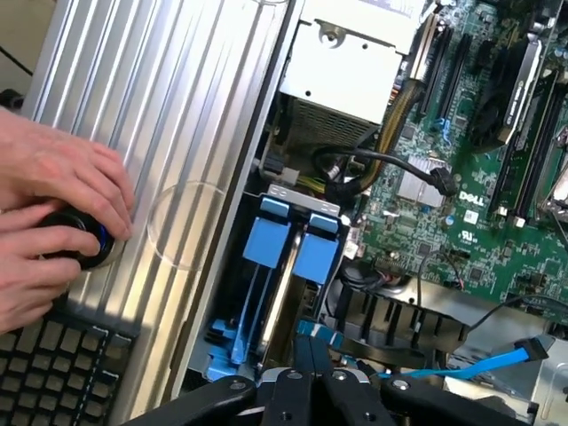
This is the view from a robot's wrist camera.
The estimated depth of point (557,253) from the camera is 354 mm.
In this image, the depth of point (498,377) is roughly 306 mm.
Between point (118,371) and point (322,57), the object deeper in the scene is point (118,371).
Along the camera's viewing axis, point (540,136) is 349 mm out.
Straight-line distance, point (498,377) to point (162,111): 412 mm.
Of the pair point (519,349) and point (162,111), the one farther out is point (162,111).
